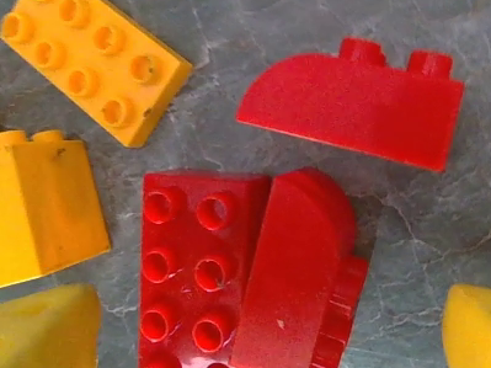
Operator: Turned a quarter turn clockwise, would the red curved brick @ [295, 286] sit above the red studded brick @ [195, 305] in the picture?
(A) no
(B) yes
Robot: A
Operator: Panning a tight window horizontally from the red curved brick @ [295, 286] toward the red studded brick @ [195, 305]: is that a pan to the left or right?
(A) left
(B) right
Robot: A
